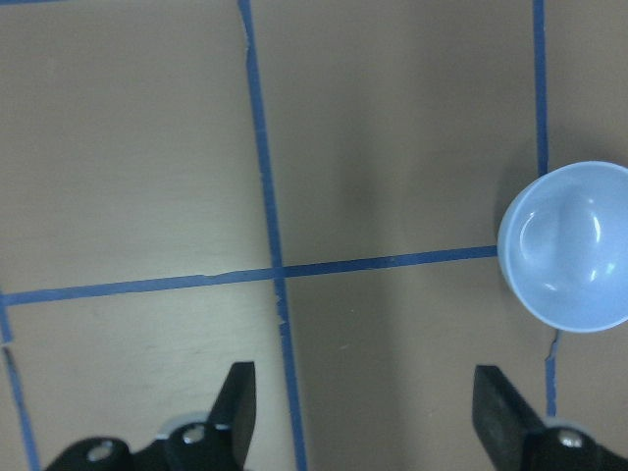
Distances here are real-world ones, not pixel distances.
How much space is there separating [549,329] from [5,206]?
0.494 meters

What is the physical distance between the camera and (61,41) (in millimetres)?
367

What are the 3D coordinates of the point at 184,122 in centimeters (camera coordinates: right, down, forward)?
(-11.0, -9.7, 38.1)

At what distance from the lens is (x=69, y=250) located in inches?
15.41

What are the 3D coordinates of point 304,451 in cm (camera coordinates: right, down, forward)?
(-1.1, 20.2, 42.8)

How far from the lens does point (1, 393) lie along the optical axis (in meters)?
0.407

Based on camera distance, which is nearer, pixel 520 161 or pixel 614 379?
pixel 520 161

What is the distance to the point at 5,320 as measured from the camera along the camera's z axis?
1.304ft

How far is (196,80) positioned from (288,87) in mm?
76

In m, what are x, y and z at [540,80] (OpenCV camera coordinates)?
(0.192, -0.134, 0.390)

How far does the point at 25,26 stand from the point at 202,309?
10.73 inches

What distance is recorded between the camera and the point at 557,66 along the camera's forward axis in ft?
1.276

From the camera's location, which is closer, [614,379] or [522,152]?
[522,152]

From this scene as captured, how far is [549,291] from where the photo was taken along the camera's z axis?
1.287 ft

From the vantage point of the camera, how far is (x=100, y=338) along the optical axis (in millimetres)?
403

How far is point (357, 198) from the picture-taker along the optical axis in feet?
1.302

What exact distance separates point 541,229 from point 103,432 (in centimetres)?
43.6

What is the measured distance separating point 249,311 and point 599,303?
0.298 m

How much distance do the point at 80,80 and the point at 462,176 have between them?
0.330 metres

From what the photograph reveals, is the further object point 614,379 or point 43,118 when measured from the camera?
point 614,379

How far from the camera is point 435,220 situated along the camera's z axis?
40.3 centimetres
